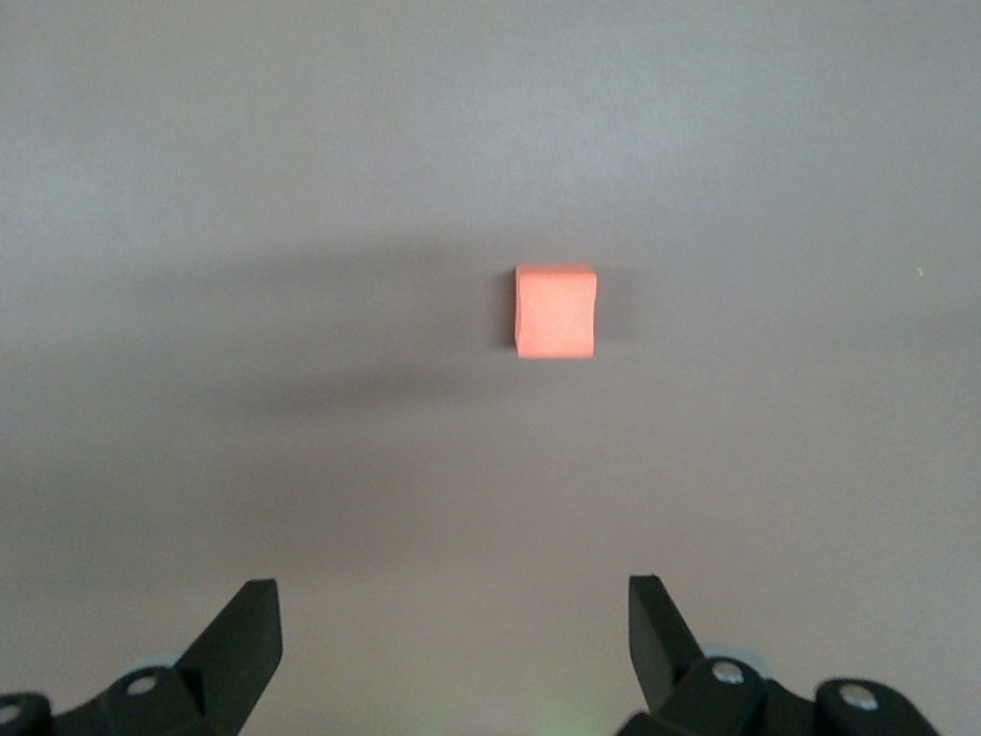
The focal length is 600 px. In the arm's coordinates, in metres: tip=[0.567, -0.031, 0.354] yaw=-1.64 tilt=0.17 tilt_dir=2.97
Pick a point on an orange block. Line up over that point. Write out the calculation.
Orange block: at (557, 295)
Where the gripper would land: (484, 321)
Offset right in the image ≈ 0.058 m
Offset up in the image ≈ 0.030 m
Image right, in the arm's axes = (cos(yaw), sin(yaw)) = (cos(-1.64), sin(-1.64)) = (-0.069, -0.998)
Image up, in the arm's axes = (-sin(yaw), cos(yaw)) = (0.998, -0.069)
Move = offset right · image right + offset up · image up = 0.058 · (-0.069, -0.998) + 0.030 · (0.998, -0.069) = (0.026, -0.060) m
Target = tip + move = (0.567, -0.031) + (0.026, -0.060) = (0.593, -0.091) m
Length of the move = √(0.026² + (-0.060)²) = 0.065 m
Lined up before moving (within 0.02 m)? 0.065 ≥ 0.02, so no
